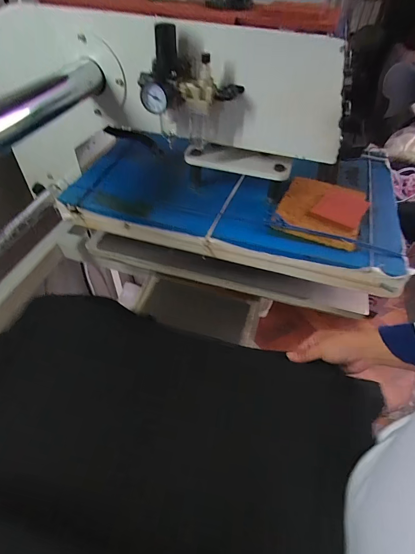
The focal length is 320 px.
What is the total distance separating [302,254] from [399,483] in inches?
12.52

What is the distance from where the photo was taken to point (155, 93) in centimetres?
42.8

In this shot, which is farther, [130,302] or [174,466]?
[130,302]

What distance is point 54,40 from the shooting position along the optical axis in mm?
496

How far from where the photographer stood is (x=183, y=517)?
1.312 ft

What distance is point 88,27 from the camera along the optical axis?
46.0cm

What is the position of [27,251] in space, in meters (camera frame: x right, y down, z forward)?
(-0.467, -0.066, 0.818)

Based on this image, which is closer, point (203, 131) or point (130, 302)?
point (203, 131)

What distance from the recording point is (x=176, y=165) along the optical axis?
62.8 centimetres

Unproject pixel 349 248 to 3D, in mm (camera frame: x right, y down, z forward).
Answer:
(229, -46, 508)

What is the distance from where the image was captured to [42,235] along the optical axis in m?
0.83

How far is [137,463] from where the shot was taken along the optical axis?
0.43 meters

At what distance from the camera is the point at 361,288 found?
51.5 centimetres

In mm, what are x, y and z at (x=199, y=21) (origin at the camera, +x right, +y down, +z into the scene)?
(-11, -341, 421)

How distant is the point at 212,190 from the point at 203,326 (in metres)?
0.29

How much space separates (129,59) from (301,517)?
66.9cm

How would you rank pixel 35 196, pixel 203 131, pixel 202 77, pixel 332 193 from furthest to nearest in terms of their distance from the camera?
pixel 35 196 > pixel 332 193 > pixel 203 131 > pixel 202 77

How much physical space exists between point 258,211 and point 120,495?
0.47 meters

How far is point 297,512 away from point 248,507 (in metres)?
0.06

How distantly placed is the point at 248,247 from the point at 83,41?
0.40m

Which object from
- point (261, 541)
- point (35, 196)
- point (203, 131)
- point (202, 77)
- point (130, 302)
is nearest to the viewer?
point (261, 541)

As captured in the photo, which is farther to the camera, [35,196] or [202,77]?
[35,196]

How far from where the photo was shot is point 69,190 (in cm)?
59.2
